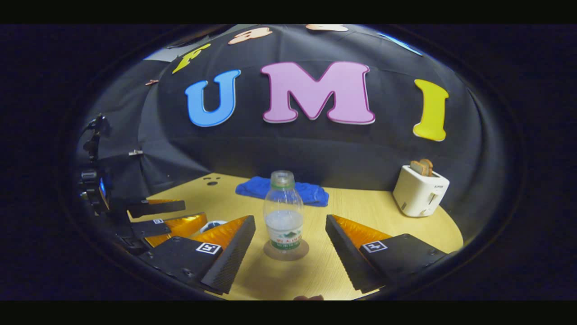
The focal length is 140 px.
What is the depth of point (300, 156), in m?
0.539
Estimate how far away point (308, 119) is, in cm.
44.2
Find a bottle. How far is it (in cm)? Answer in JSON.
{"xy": [283, 201], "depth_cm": 19.1}
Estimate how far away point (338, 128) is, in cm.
43.4
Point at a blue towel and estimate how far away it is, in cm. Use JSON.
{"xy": [253, 188], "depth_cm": 52.1}
